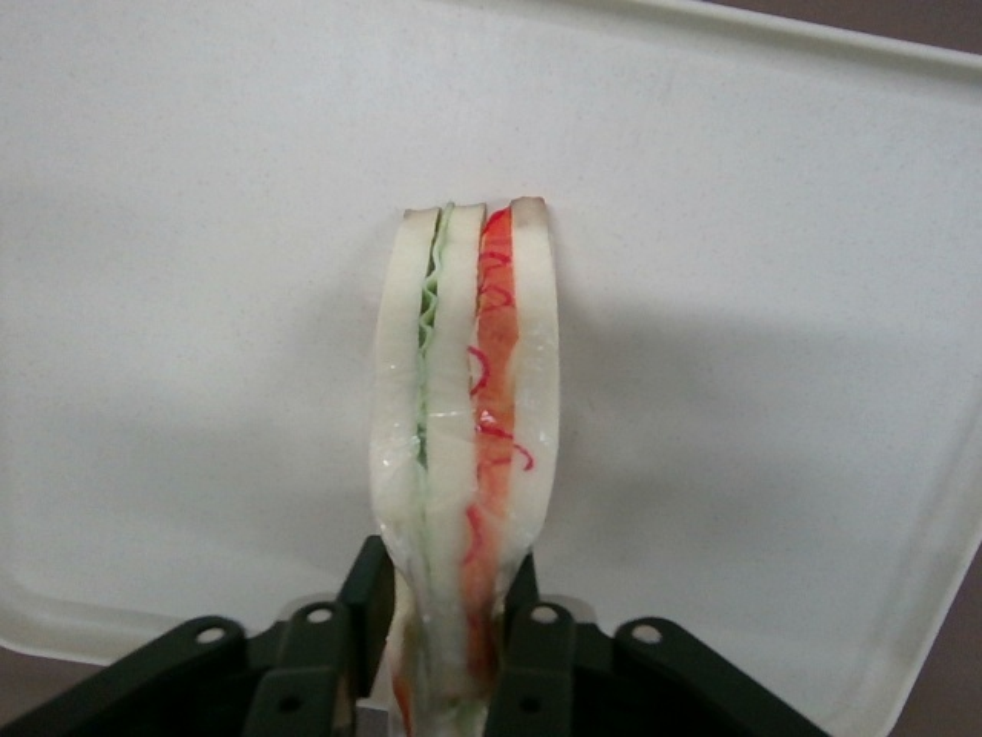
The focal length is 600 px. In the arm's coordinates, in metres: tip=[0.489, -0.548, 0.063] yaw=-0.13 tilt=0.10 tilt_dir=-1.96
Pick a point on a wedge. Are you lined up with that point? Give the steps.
Wedge: pixel (467, 415)
Going straight down, the gripper lands at: (451, 567)
Gap right in the image ≈ 0.006 m
Gap up in the image ≈ 0.045 m
Image right, in the arm's axes = (cos(yaw), sin(yaw)) = (cos(-0.13), sin(-0.13)) = (0.992, -0.130)
Image up, in the arm's axes = (-sin(yaw), cos(yaw)) = (0.130, 0.992)
Move = gap right × image right + gap up × image up = 0.006 × (0.992, -0.130) + 0.045 × (0.130, 0.992) = (0.012, 0.044) m
Goal = tip + move = (0.489, -0.548) + (0.012, 0.044) = (0.501, -0.504) m
Distance to move = √(0.012² + 0.044²) = 0.046 m
Lined up (within 0.02 m)? 0.046 ≥ 0.02, so no
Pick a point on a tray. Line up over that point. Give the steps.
Tray: pixel (769, 306)
Going straight down, the gripper lands at: (451, 567)
Gap right in the image ≈ 0.105 m
Gap up in the image ≈ 0.062 m
Image right, in the arm's axes = (cos(yaw), sin(yaw)) = (cos(-0.13), sin(-0.13)) = (0.992, -0.130)
Image up, in the arm's axes = (-sin(yaw), cos(yaw)) = (0.130, 0.992)
Move = gap right × image right + gap up × image up = 0.105 × (0.992, -0.130) + 0.062 × (0.130, 0.992) = (0.112, 0.048) m
Goal = tip + move = (0.489, -0.548) + (0.112, 0.048) = (0.601, -0.500) m
Distance to move = √(0.112² + 0.048²) = 0.122 m
Lined up before moving (within 0.02 m)? 0.122 ≥ 0.02, so no
